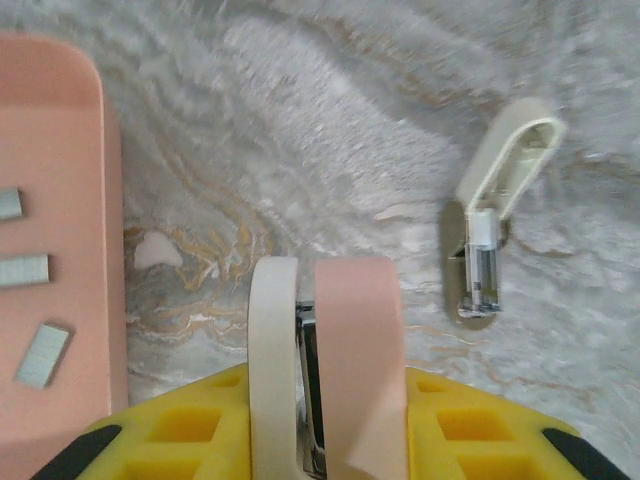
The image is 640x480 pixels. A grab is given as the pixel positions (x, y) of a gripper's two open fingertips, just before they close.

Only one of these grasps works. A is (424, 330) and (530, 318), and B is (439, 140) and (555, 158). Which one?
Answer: B

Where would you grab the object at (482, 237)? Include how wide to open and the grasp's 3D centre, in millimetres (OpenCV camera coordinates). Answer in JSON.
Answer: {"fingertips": [[437, 167], [557, 162]], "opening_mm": 61, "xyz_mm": [79, -35, 178]}

